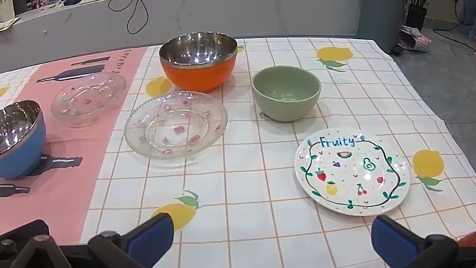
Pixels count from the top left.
estimated width of the orange bowl near (188,51): 12 centimetres
measured depth of the blue steel-lined bowl near (17,153): 30 centimetres
breadth of the small green bowl near (286,92): 10 centimetres
